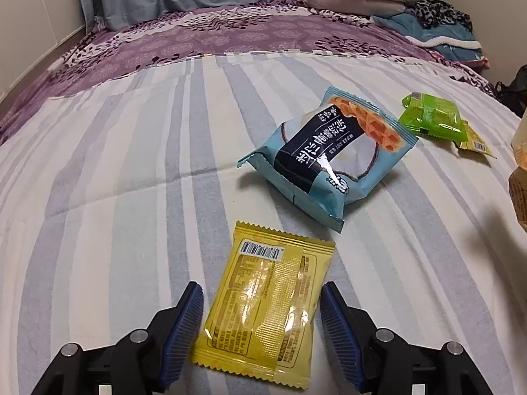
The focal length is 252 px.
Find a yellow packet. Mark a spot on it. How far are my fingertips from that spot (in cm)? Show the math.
Where the fingertips would meet: pixel (258, 290), depth ≈ 13.1 cm
Yellow packet: pixel (264, 307), depth ≈ 11.5 cm
Forward = object depth - fingertip depth = 11.5 - 13.1 = -1.6 cm
Right of the fingertips ≈ 0.2 cm
Down from the fingertips ≈ 0.5 cm
Total distance = √(forward² + right² + down²) = √((-1.6)² + 0.2² + 0.5²) = 1.7 cm
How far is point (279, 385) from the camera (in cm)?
10.0
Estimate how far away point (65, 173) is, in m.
0.19
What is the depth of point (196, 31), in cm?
65.6
